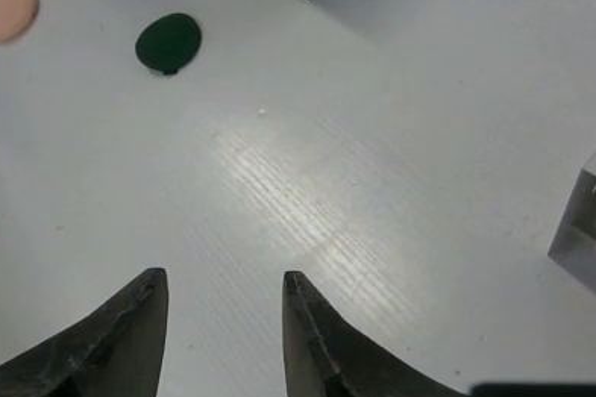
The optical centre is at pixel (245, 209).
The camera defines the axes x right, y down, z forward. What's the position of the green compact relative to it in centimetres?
[-6.0, -13.2, 46.7]
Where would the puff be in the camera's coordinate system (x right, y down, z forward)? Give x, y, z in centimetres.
[-21.9, -18.3, 54.8]
